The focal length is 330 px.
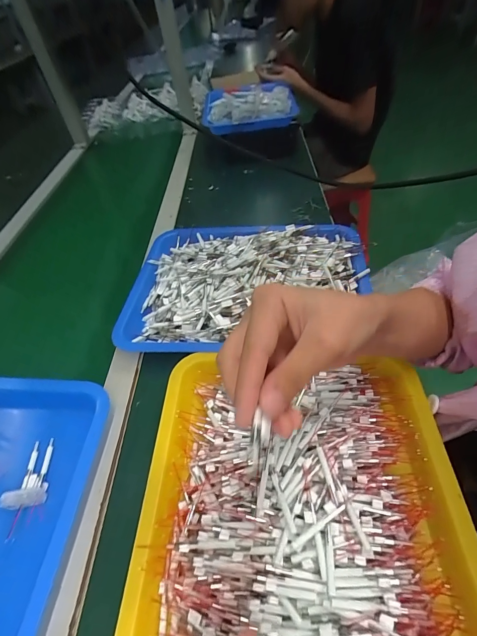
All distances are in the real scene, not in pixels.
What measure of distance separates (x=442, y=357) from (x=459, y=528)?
0.493 feet

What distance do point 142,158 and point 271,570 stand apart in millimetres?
1266

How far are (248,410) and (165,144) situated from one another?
4.002 feet

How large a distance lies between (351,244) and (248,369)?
37.1cm

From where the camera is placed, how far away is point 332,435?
311 mm

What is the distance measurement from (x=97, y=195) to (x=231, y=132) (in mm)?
651

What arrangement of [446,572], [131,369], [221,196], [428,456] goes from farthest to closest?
[221,196], [131,369], [428,456], [446,572]

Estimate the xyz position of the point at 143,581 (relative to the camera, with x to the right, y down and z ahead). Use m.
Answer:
(-0.072, 0.201, 0.252)

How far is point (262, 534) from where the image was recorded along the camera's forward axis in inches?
10.41

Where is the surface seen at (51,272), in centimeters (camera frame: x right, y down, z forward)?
(-75.0, -18.1, 132.8)

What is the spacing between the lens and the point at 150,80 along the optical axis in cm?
155.0

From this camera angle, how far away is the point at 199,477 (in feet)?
0.975

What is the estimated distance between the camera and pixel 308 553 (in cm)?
25.2

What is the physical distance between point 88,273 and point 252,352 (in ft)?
4.511

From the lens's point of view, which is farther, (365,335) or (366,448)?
(366,448)

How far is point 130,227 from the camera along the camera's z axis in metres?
1.320

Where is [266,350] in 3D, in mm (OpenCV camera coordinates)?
(15, 18, 181)

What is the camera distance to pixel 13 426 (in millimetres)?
384

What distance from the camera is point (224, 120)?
755mm

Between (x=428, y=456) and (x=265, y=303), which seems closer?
(x=265, y=303)

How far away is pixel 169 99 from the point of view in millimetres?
1149

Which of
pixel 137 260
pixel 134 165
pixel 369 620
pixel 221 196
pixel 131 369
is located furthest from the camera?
pixel 137 260
